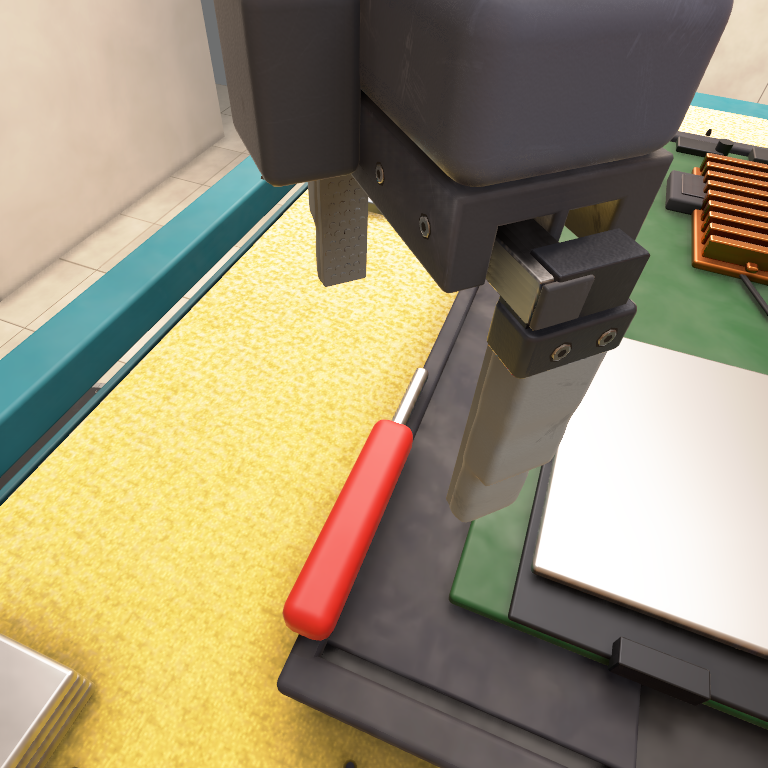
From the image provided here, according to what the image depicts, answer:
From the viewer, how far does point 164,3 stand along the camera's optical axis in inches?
73.10

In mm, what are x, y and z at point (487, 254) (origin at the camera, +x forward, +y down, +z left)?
(97, -23, -19)

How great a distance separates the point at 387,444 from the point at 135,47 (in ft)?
6.775

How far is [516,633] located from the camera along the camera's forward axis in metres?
0.274

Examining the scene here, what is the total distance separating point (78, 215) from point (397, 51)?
204.4cm

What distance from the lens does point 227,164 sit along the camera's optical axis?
2228 mm

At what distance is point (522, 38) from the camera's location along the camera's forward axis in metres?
0.070

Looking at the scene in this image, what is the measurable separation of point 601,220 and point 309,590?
21.2 cm

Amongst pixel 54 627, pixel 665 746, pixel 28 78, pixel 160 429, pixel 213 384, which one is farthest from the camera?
pixel 28 78

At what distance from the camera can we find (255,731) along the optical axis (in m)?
0.269

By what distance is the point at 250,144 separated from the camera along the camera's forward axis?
11.6 cm

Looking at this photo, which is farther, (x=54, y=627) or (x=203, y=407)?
(x=203, y=407)

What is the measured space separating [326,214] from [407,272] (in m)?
0.320

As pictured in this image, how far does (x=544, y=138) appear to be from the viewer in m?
0.083

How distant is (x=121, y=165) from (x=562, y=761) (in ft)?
7.059

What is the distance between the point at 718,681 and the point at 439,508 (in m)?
0.155

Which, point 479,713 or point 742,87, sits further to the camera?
point 742,87

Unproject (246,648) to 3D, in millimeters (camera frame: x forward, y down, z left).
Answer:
(294, 145, 75)

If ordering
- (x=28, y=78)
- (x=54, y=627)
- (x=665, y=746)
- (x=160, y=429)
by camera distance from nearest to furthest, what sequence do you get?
1. (x=665, y=746)
2. (x=54, y=627)
3. (x=160, y=429)
4. (x=28, y=78)

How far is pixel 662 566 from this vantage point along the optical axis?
0.275m

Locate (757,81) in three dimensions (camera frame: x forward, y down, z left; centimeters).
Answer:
(150.4, -84.9, -104.8)

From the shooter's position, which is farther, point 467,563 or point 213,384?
point 213,384

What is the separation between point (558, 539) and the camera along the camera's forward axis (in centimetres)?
28.3
